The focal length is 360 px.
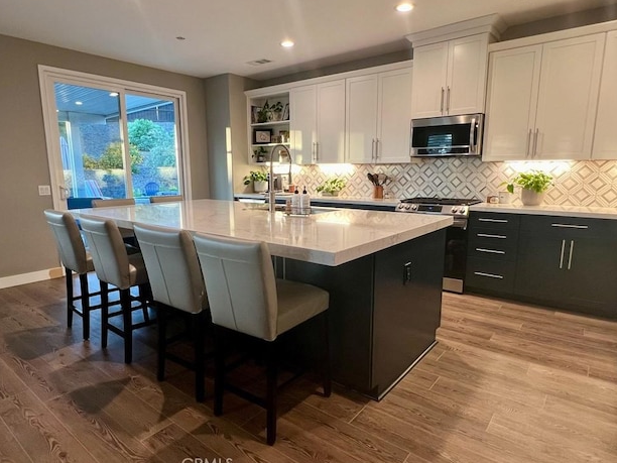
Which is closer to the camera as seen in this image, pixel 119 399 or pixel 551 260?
pixel 119 399

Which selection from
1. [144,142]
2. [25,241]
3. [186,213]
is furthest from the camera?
[144,142]

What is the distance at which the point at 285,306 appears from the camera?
5.64 feet

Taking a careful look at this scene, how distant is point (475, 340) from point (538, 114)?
2.26 m

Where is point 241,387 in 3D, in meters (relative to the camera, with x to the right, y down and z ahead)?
(-0.40, 0.93, 2.17)

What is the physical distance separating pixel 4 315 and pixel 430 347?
3.68 m

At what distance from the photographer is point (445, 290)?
396 centimetres

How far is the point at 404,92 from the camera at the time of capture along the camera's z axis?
4284 millimetres

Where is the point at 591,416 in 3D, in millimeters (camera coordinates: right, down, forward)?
(1496, 976, 1945)

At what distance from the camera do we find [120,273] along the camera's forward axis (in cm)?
231

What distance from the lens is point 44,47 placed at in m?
4.17

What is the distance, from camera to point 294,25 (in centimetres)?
370

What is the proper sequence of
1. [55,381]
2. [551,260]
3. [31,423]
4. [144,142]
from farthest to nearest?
[144,142]
[551,260]
[55,381]
[31,423]

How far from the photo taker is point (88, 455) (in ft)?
5.44

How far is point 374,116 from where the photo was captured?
4550 millimetres

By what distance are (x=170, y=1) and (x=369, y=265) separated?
293cm

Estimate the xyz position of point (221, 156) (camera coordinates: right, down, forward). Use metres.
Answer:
(-1.41, -1.21, 5.88)

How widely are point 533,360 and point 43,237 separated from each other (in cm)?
511

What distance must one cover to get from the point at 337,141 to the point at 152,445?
4.07 m

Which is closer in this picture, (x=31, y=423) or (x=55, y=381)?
(x=31, y=423)

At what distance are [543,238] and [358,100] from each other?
2644 mm

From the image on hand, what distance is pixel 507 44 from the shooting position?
140 inches

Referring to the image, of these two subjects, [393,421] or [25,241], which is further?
[25,241]
